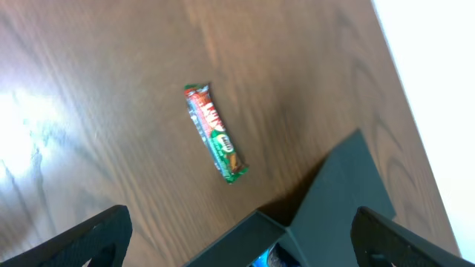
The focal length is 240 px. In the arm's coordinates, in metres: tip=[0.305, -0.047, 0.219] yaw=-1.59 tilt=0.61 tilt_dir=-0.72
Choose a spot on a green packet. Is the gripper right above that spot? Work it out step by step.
Green packet: at (230, 165)
Where the gripper would land: (164, 159)
Gap right in the picture ≈ 0.080 m
Gap up in the picture ≈ -0.009 m
Picture right, in the arm's axes = (cos(yaw), sin(yaw)) = (cos(-1.59), sin(-1.59)) = (-0.019, -1.000)
Picture up, in the arm's axes = (-sin(yaw), cos(yaw)) = (1.000, -0.019)
Move = gap right · picture right + gap up · picture up = 0.080 · (-0.019, -1.000) + (-0.009) · (1.000, -0.019) = (-0.011, -0.080) m
Goal = tip + move = (0.305, -0.047) + (-0.011, -0.080) = (0.294, -0.127) m
Distance to move = √((-0.011)² + (-0.080)²) = 0.081 m
Lined up (within 0.02 m)? 0.081 ≥ 0.02, so no
